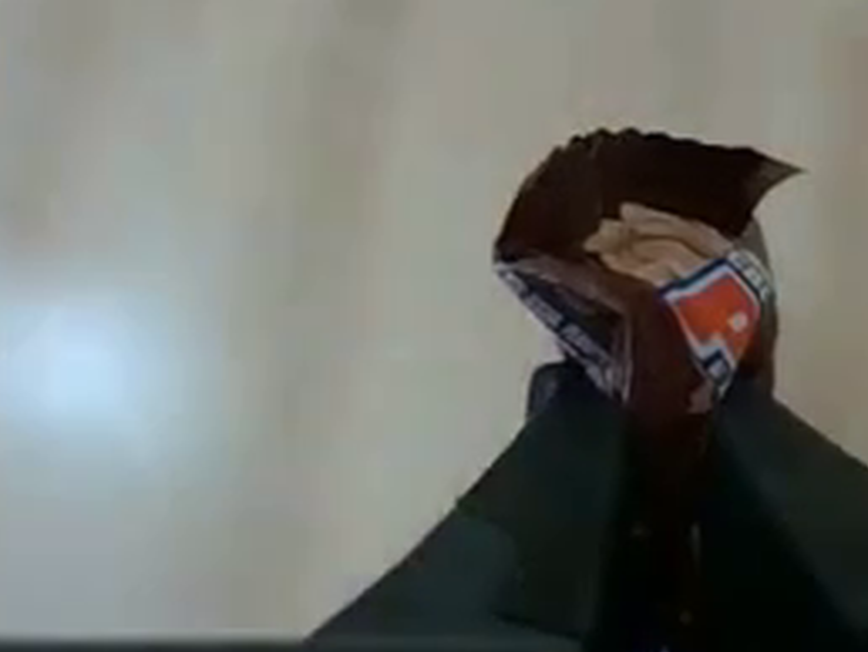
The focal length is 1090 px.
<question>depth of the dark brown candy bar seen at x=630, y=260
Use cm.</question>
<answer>10.5 centimeters</answer>
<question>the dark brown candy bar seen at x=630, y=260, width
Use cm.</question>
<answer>2.7 centimeters</answer>
